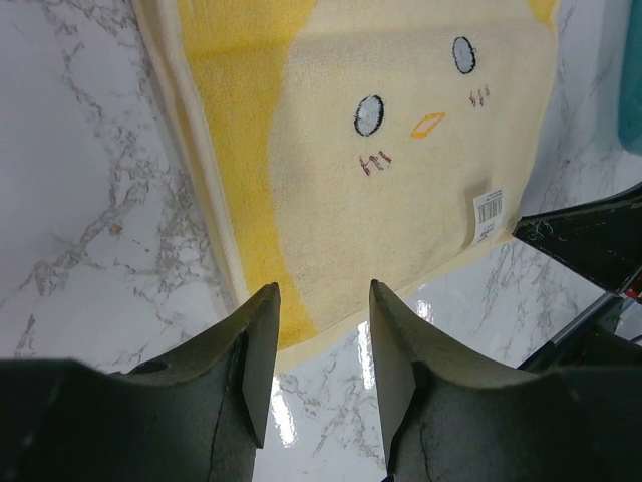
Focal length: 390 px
Input: Quick one: depth of pixel (156, 96), in metres? Just the number.
Output: 0.153
Input: Can you tell how far pixel (602, 335) is from the camera, in metres? Just the number.
Output: 0.508
Input: Which is farther out, pixel (458, 49) or pixel (144, 100)?
Output: pixel (458, 49)
